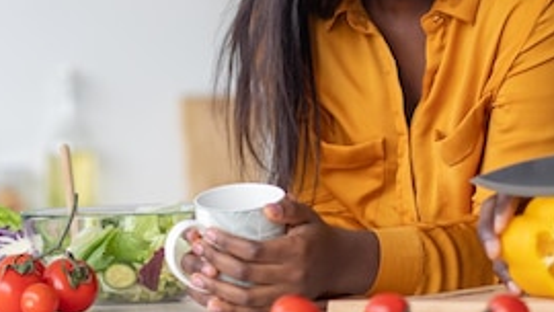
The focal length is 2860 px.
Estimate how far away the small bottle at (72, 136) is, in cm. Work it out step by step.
Endpoints: (75, 67), (81, 205)
Real span ≈ 20.3 cm
Span in pixels = sqrt((81 - 75)^2 + (205 - 67)^2) = 138 px
Depth = focal length * real span / span in pixels = 2860 * 20.3 / 138 = 420.7 cm
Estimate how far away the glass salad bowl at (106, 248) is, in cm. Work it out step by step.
Endpoints: (22, 219), (192, 215)
Real span ≈ 13.6 cm
Span in pixels = sqrt((192 - 22)^2 + (219 - 215)^2) = 170 px
Depth = focal length * real span / span in pixels = 2860 * 13.6 / 170 = 228.8 cm
